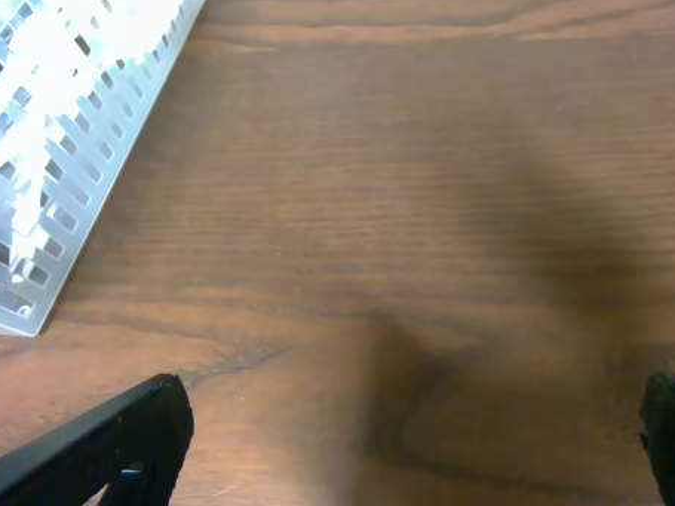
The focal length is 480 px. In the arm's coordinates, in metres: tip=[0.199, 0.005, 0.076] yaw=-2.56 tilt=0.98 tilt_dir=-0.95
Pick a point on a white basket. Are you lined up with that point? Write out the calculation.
White basket: at (39, 149)
Going straight down, the gripper lands at: (423, 464)
Error right in the picture ≈ -0.153 m
Error up in the picture ≈ 0.111 m
Picture right, in the arm's axes = (cos(yaw), sin(yaw)) = (cos(-2.56), sin(-2.56)) = (-0.836, -0.549)
Picture up, in the arm's axes = (-sin(yaw), cos(yaw)) = (0.549, -0.836)
Move = error right × picture right + error up × picture up = -0.153 × (-0.836, -0.549) + 0.111 × (0.549, -0.836) = (0.189, -0.009) m
New position = tip + move = (0.199, 0.005) + (0.189, -0.009) = (0.388, -0.004) m
Distance to move = √(0.189² + (-0.009)²) = 0.189 m
Lined up (within 0.02 m)? 0.189 ≥ 0.02, so no
